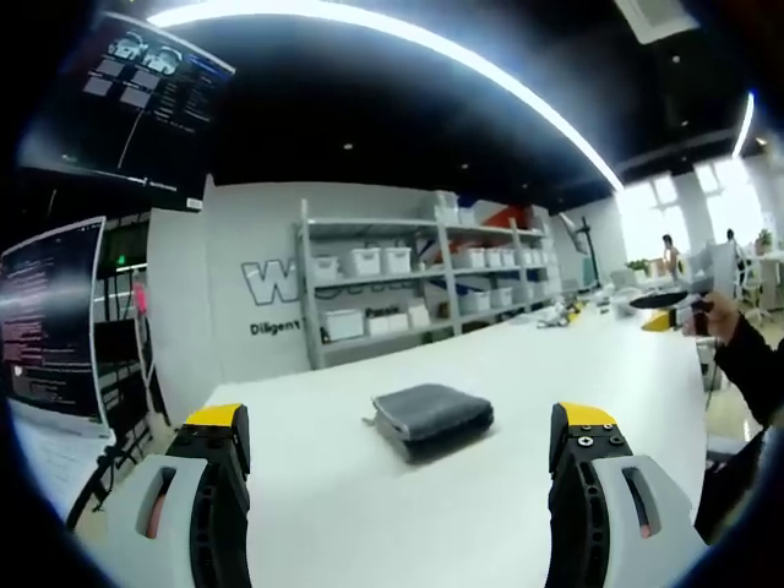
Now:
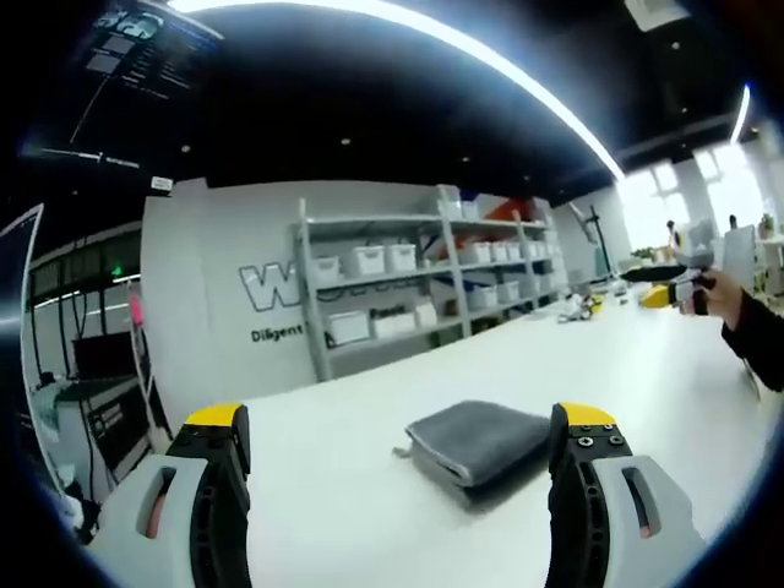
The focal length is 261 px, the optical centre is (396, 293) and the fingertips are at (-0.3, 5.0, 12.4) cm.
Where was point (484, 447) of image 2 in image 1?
[428, 413]
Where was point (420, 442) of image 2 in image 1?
[382, 411]
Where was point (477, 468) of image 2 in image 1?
[416, 426]
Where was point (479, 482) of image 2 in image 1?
[417, 437]
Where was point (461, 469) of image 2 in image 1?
[403, 426]
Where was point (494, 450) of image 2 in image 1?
[435, 415]
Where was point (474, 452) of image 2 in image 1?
[419, 416]
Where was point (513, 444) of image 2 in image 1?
[452, 413]
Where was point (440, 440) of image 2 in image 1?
[397, 409]
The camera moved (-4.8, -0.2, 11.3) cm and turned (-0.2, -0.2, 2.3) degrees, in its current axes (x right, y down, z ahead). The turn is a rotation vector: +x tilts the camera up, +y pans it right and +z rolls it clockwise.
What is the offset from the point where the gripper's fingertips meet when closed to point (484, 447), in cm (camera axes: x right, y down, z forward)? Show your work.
Match in image 1: (428, 413)
Lens distortion: too large to triangulate
Depth by eye ≈ 26.3 cm
Right of the camera ≈ 10.6 cm
Down from the camera ≈ 18.6 cm
Offset = (right, down, depth) - fingertips = (10.6, 18.6, 26.3) - (-0.3, 5.0, 12.4) = (10.9, 13.6, 13.9) cm
Between the fingers? no
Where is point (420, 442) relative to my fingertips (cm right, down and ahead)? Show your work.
Match in image 1: (382, 411)
Lens distortion: too large to triangulate
Depth by eye ≈ 32.2 cm
Right of the camera ≈ 3.4 cm
Down from the camera ≈ 20.9 cm
Offset = (right, down, depth) - fingertips = (3.4, 20.9, 32.2) - (-0.3, 5.0, 12.4) = (3.7, 15.9, 19.8) cm
Between the fingers? no
